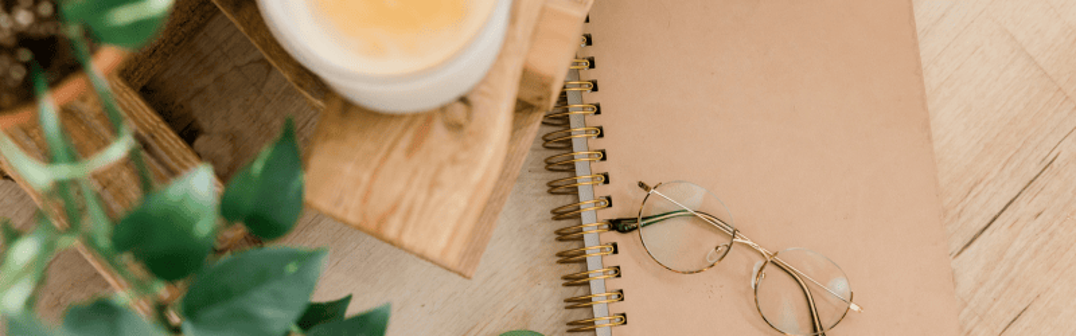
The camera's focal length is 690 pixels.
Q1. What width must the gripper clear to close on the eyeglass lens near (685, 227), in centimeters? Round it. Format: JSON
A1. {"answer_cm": 5}

